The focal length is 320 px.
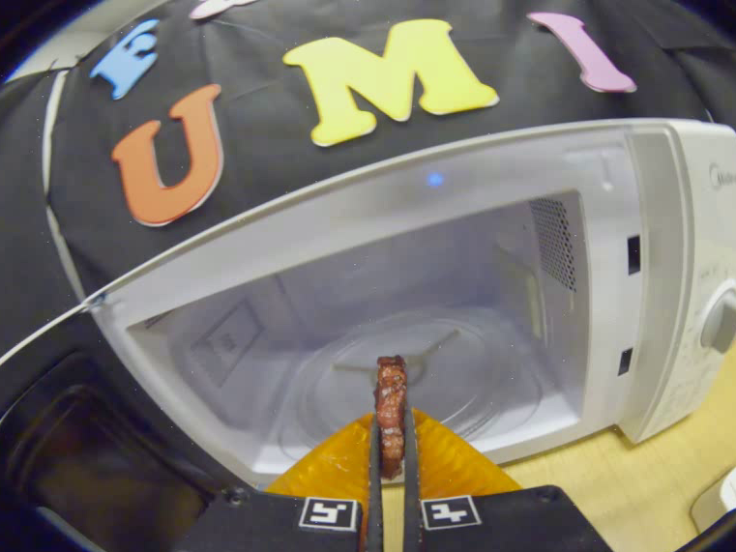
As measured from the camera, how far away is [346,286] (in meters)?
0.41

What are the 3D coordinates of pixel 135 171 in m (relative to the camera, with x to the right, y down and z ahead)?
(-0.508, -0.268, 0.502)

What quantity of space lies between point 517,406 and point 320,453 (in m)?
0.18

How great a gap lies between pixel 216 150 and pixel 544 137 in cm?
58.2

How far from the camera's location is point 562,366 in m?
0.18

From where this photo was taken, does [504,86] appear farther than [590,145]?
Yes

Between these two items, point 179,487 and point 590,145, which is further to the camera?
point 179,487

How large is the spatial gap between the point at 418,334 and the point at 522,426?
0.619ft

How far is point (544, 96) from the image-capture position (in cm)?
44.3

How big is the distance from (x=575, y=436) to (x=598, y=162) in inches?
8.36

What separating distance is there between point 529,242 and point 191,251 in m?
0.21

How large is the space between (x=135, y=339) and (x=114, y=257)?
0.61 meters

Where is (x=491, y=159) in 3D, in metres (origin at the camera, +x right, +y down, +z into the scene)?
(0.045, -0.049, 0.100)

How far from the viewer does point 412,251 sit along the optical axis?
0.39m

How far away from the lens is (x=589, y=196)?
0.10 meters

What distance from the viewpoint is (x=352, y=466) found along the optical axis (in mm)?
86

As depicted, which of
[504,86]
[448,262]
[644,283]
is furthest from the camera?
[504,86]

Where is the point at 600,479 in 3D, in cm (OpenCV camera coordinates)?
(16.9, 16.6, 12.9)

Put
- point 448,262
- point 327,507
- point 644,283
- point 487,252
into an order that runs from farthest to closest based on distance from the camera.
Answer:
1. point 448,262
2. point 487,252
3. point 644,283
4. point 327,507

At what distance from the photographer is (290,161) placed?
0.51 meters

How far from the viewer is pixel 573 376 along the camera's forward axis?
169 millimetres

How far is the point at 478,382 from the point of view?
0.24 meters

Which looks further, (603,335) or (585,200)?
(603,335)
